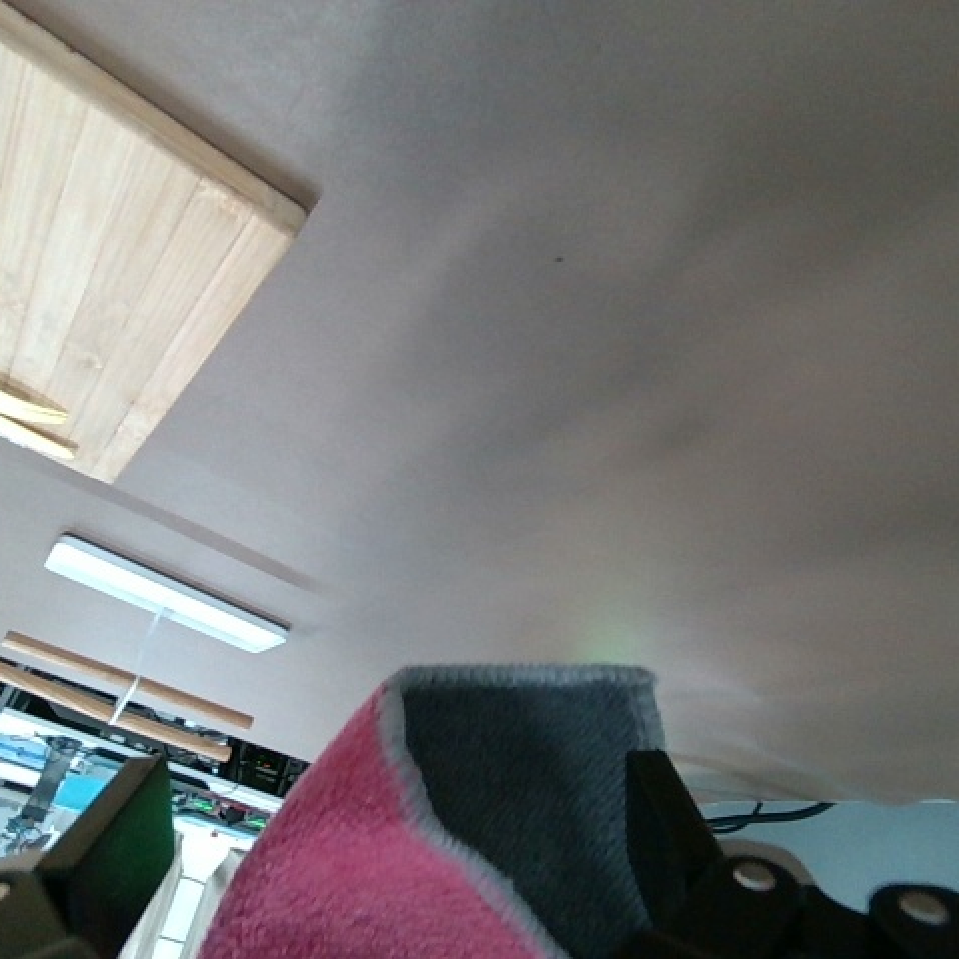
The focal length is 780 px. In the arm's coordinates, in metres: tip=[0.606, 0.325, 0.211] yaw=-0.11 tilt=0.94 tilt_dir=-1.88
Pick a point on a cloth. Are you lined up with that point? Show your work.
Cloth: at (470, 840)
Going straight down, the gripper lands at: (573, 148)
Offset right in the picture ≈ 0.016 m, ignoring height (the point only appears left of the landing spot because of the viewpoint)
Offset up in the picture ≈ -0.067 m
Picture right, in the arm's axes = (cos(yaw), sin(yaw)) = (cos(-0.11), sin(-0.11)) = (0.994, -0.110)
Picture up, in the arm's axes = (-sin(yaw), cos(yaw)) = (0.110, 0.994)
Move = offset right × picture right + offset up × picture up = 0.016 × (0.994, -0.110) + (-0.067) × (0.110, 0.994) = (0.009, -0.068) m
New position = tip + move = (0.606, 0.325) + (0.009, -0.068) = (0.615, 0.257) m
Length of the move = √(0.009² + (-0.068)²) = 0.069 m
Lined up (within 0.02 m)? 0.069 ≥ 0.02, so no
